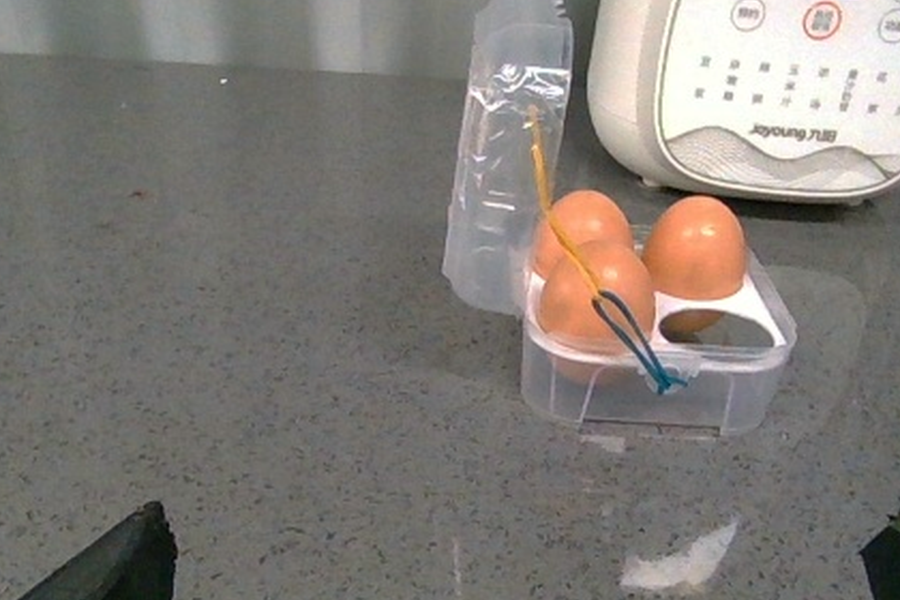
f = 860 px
- range to the egg located at [586, 213] from gripper tips (cm): 25.1
